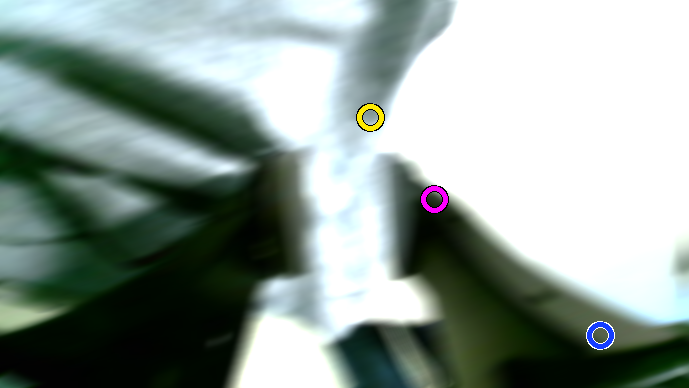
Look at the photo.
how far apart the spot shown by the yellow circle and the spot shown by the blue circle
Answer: 12.9 cm.
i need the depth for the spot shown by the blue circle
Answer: 4.5 cm.
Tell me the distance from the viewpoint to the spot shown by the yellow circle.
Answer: 15.5 cm.
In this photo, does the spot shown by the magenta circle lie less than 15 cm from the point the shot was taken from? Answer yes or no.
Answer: Yes.
